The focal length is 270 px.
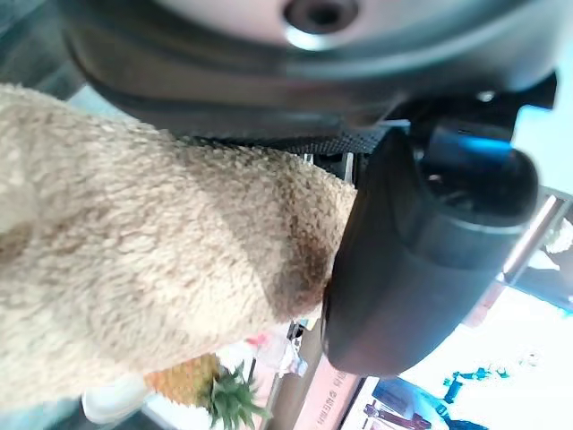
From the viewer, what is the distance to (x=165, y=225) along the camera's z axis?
2.62 inches

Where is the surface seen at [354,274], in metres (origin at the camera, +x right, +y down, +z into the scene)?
(0.013, 0.012, 0.065)

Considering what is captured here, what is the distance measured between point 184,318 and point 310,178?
0.055m

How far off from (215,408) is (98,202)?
0.384 m

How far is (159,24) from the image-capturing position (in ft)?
0.133

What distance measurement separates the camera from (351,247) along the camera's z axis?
0.216 ft

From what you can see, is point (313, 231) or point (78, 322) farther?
point (313, 231)

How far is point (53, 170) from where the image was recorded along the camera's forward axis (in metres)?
0.061

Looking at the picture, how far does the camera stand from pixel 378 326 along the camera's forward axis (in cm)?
6.7

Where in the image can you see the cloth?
[135, 269]

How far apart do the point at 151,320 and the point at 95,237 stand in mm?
23

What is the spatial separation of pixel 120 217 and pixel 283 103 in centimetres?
4.5

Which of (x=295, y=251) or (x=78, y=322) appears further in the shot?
(x=295, y=251)

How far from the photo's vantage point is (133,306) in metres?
0.064

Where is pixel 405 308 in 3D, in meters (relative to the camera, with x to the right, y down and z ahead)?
(0.023, 0.019, 0.061)

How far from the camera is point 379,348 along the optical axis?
73 mm

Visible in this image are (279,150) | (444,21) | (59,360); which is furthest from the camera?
(279,150)

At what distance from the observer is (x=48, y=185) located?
0.198 ft
